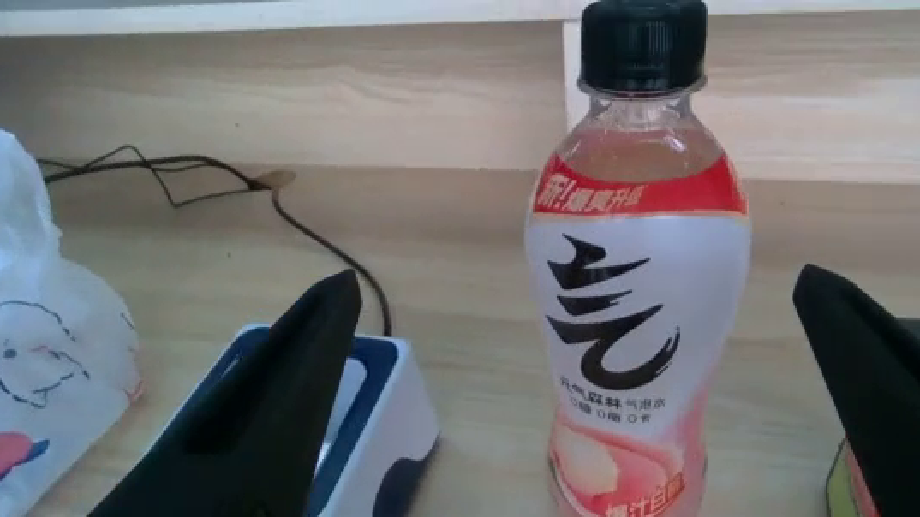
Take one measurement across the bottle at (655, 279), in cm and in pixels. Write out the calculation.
Physical span: about 5.7 cm
Edges: (533, 279), (744, 279)
Apparent span = 744 - 533 = 211 px
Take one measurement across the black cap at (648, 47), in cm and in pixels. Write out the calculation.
Physical span: about 2.8 cm
Edges: (581, 47), (704, 47)
Apparent span = 704 - 581 = 123 px
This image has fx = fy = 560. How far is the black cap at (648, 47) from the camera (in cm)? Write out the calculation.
Distance from the camera = focal length * physical span / apparent span = 560 * 2.8 / 123 = 12.7 cm
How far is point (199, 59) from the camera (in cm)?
51.1
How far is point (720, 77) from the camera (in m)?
0.425
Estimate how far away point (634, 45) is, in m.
0.124
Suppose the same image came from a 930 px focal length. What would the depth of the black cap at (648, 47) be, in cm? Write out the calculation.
Distance from the camera = focal length * physical span / apparent span = 930 * 2.8 / 123 = 21.2 cm
